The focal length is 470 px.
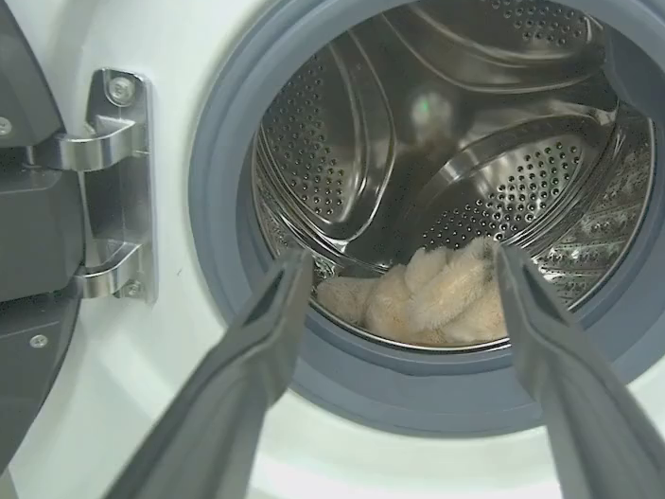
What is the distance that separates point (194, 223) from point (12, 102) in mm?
109

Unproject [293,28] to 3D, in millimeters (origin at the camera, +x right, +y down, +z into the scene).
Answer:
(-20, -109, 232)

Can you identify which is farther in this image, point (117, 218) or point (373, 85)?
point (373, 85)

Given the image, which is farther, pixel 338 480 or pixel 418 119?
pixel 418 119

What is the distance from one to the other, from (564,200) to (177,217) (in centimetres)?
55.9

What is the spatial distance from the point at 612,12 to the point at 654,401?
0.28 m

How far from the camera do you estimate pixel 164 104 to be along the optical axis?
26.4 cm

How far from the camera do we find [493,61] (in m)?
0.57

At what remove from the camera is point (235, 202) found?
0.934ft

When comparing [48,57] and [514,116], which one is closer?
[48,57]

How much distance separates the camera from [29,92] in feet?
0.70

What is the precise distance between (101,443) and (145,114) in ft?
0.81

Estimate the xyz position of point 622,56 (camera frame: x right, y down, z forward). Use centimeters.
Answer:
(15.8, -10.7, 22.8)

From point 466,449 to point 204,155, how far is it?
0.29 meters

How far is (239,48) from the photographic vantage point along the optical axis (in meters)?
0.24

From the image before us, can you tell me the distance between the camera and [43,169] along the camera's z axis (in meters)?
0.24

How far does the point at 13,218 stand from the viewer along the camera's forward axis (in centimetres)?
22.8

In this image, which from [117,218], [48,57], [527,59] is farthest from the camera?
[527,59]

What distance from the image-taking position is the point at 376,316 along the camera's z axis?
0.49m

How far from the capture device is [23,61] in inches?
8.32

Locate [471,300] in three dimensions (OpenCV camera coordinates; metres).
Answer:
(0.122, 0.047, 0.404)

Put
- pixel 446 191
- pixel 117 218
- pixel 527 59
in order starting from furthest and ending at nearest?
pixel 446 191, pixel 527 59, pixel 117 218

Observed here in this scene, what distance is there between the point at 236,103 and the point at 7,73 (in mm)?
94
